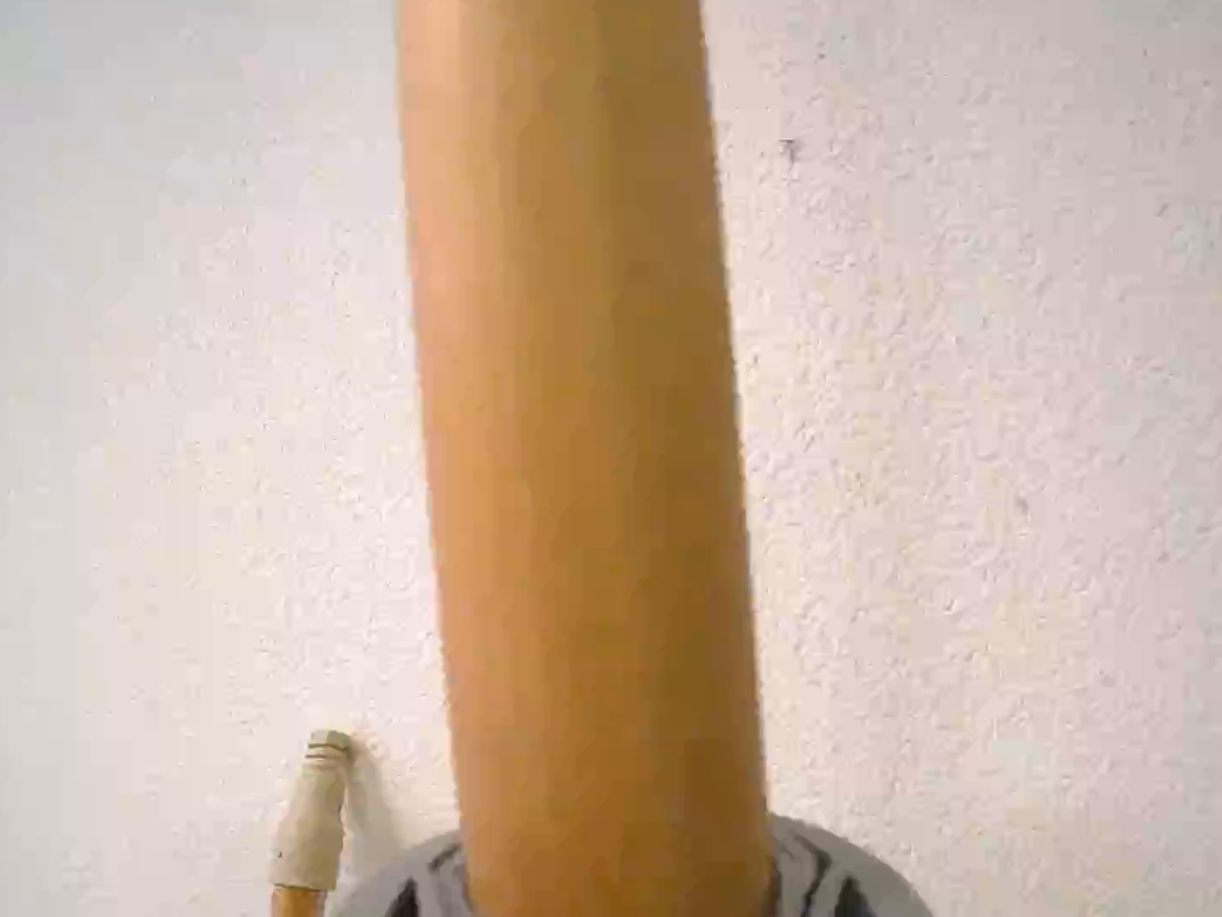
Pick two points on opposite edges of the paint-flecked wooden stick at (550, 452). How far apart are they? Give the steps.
Physical span ~ 3.2 cm
Edges: (427, 463), (736, 438)
Span in the image = sqrt((736 - 427)**2 + (463 - 438)**2) = 310 px
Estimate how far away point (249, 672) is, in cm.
42.5
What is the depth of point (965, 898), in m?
0.297
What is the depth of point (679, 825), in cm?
8.4
